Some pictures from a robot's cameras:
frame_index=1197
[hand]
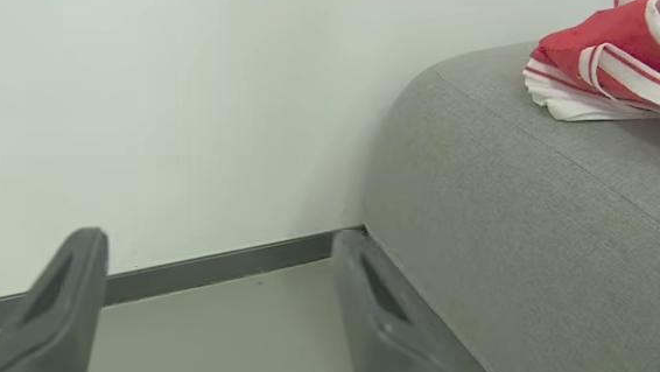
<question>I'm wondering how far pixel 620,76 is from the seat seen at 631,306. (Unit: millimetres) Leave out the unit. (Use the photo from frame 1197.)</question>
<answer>191</answer>
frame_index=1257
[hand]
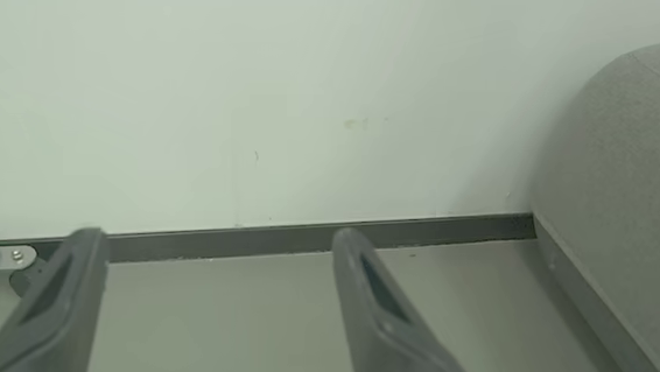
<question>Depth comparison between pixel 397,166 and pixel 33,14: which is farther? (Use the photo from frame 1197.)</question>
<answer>pixel 397,166</answer>
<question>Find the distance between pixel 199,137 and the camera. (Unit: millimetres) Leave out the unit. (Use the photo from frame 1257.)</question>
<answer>719</answer>
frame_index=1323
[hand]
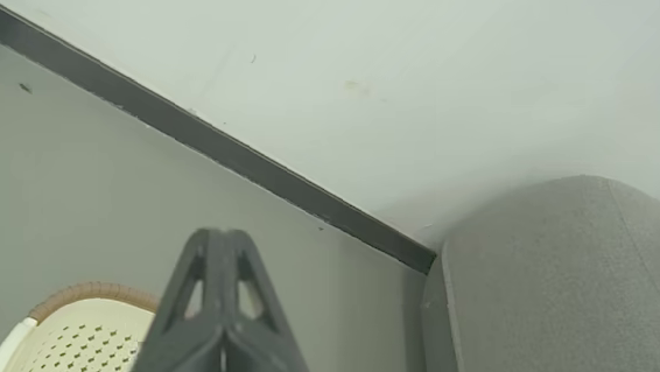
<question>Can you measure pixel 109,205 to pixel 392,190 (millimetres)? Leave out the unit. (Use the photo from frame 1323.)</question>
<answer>406</answer>
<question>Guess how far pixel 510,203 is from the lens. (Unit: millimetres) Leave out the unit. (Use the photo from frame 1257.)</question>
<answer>902</answer>
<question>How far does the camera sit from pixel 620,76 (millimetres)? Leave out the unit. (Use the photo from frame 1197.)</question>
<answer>523</answer>
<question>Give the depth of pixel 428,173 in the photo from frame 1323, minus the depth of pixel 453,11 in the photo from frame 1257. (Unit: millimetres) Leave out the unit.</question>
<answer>120</answer>
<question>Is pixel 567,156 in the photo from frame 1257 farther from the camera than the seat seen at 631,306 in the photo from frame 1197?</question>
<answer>yes</answer>
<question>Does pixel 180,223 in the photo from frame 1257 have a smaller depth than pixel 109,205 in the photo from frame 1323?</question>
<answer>no</answer>
